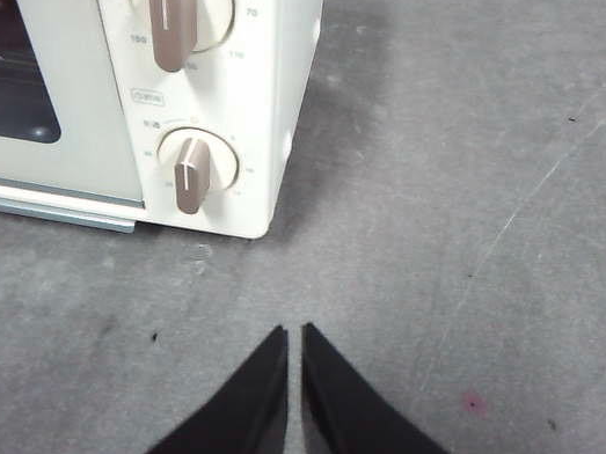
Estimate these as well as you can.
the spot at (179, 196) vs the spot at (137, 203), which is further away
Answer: spot at (137, 203)
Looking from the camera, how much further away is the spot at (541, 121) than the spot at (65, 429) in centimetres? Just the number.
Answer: 17.4
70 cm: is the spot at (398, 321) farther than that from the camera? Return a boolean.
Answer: false
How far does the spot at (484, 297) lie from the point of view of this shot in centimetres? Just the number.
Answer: 29.6
